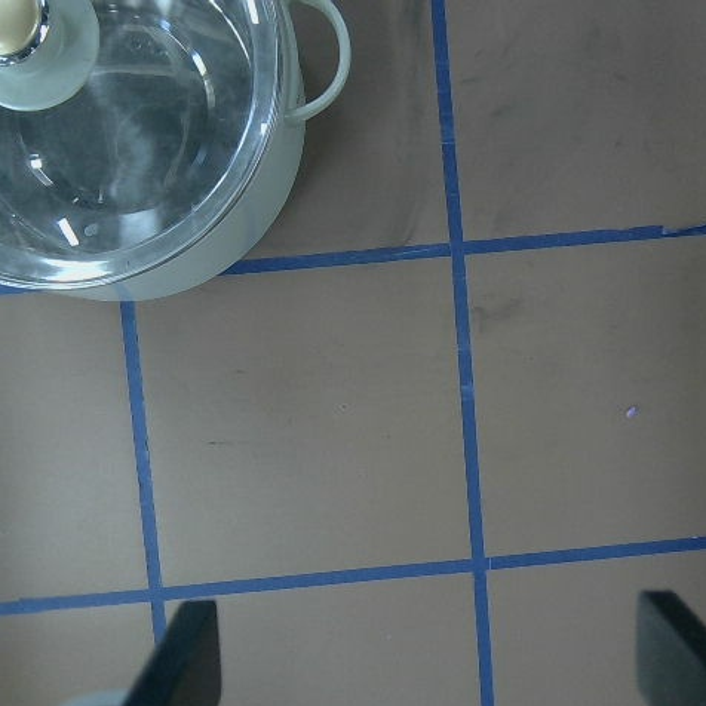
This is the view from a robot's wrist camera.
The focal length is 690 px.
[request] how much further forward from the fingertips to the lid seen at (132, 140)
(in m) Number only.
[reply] 0.30
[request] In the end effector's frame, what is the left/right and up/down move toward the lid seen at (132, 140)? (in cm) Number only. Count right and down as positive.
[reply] [-17, -17]
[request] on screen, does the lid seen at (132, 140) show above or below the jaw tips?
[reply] above
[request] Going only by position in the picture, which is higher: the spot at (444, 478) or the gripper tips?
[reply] the spot at (444, 478)
